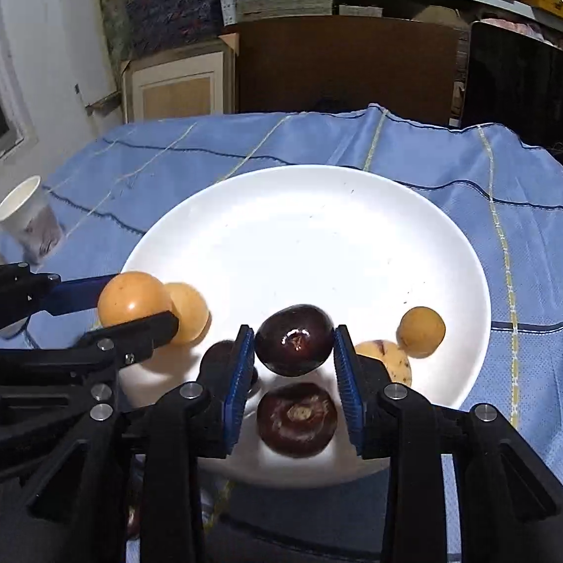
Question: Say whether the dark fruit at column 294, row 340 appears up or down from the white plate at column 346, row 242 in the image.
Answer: down

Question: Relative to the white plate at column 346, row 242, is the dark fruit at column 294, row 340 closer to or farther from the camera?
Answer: closer

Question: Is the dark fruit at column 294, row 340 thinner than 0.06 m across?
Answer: yes

